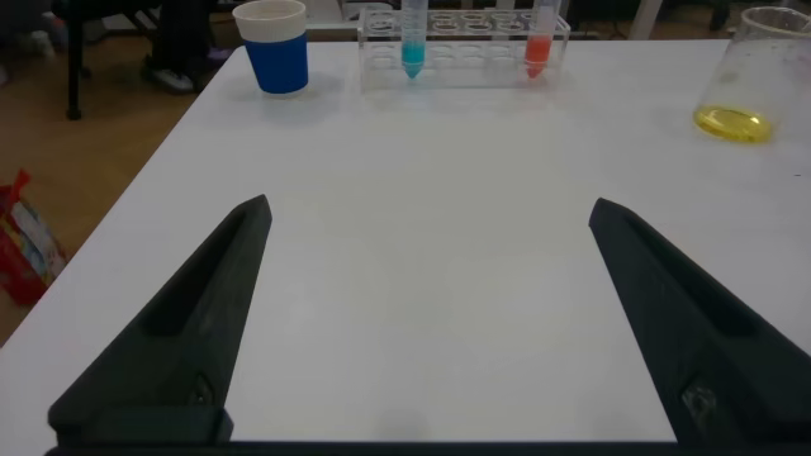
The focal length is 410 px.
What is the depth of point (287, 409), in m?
0.222
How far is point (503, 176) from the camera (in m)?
0.371
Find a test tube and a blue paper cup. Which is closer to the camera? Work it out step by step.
Test tube: at (412, 63), depth ≈ 47.5 cm
Blue paper cup: at (271, 19), depth ≈ 41.1 cm
Comparison: 41.1 < 47.5
Closer to the camera: blue paper cup
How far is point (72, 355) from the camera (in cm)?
24.6
